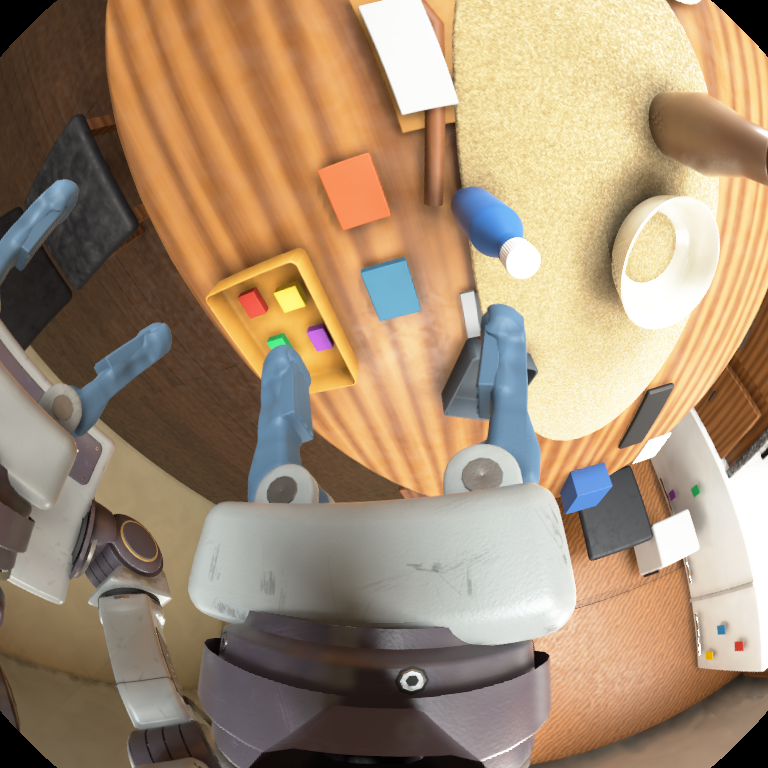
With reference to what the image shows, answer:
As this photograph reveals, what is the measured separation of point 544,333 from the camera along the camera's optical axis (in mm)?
426

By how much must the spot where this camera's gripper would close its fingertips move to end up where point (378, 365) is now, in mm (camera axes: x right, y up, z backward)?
(-11, 14, -380)

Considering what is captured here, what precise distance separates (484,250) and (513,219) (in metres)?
0.039

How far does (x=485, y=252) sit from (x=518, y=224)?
0.040 meters

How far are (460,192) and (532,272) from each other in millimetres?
157

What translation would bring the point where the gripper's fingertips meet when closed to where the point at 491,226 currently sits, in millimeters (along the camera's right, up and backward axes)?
(85, 112, -92)

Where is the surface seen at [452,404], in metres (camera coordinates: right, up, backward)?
(0.123, -0.037, -0.535)

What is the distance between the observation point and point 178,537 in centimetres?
274.3

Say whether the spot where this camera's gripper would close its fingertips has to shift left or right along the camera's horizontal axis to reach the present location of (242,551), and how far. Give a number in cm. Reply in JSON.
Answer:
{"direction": "left", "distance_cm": 2.9}

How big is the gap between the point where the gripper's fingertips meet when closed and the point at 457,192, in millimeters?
271

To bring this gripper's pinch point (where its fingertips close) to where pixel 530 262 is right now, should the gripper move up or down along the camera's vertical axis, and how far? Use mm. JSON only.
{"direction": "up", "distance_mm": 71}

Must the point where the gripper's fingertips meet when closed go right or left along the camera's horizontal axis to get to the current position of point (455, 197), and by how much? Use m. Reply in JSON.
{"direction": "right", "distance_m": 0.077}

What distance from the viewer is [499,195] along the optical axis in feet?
0.930

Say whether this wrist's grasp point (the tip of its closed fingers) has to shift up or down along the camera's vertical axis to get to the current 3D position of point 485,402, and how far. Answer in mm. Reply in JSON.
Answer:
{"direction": "down", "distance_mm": 22}

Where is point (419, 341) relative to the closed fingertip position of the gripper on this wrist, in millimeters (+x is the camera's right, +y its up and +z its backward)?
(53, 49, -341)

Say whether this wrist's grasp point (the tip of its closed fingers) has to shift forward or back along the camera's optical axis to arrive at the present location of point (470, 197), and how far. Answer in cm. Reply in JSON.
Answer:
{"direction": "forward", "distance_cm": 13.2}

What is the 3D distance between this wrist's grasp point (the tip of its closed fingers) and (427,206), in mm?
274

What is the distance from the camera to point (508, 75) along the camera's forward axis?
0.577 feet

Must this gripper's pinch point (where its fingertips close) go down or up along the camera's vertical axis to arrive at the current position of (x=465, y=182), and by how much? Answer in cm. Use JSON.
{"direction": "up", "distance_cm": 20.6}

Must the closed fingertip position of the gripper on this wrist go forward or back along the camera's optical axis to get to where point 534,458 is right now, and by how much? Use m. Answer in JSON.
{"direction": "back", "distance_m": 0.058}
